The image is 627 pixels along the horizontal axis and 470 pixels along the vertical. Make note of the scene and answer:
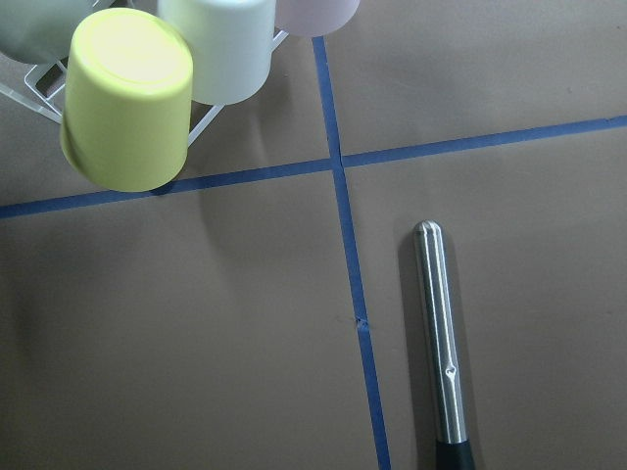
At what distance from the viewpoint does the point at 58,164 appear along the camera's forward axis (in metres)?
0.368

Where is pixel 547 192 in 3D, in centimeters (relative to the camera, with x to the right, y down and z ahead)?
(19.5, -3.8, 38.1)

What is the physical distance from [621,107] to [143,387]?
1.510ft

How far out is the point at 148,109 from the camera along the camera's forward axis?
0.226 meters

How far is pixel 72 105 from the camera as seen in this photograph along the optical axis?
23.4cm

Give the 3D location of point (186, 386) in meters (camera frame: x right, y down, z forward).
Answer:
(-0.102, 0.119, 0.365)

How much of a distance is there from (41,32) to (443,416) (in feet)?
1.262

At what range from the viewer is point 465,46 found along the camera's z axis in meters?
0.383

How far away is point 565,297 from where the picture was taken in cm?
37.8

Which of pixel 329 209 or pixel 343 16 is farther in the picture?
pixel 329 209

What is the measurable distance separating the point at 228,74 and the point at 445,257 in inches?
8.44

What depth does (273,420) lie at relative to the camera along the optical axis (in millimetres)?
367

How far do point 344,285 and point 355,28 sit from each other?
21.4 cm

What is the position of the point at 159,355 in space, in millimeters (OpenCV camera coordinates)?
(-124, 95, 366)

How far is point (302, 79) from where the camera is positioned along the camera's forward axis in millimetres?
378

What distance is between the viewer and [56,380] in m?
0.362

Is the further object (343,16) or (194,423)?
(194,423)

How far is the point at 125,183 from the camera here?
0.268 m

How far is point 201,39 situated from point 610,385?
405 millimetres
